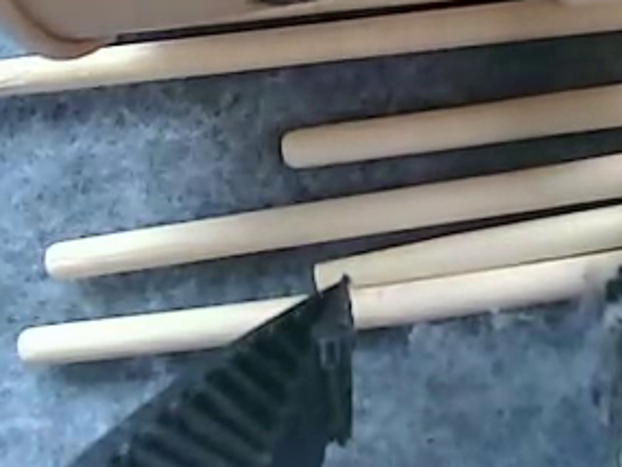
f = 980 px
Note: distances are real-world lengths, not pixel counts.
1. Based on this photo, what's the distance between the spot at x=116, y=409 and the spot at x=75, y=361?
1 cm
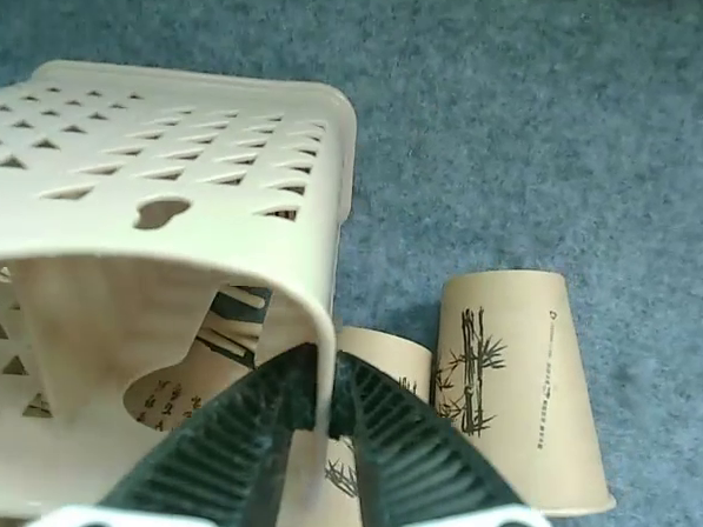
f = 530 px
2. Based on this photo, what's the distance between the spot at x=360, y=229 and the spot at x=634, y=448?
17 cm
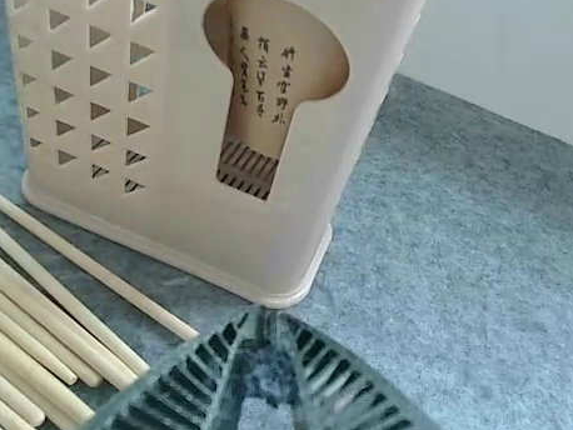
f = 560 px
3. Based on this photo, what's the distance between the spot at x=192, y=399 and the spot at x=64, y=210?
18 cm
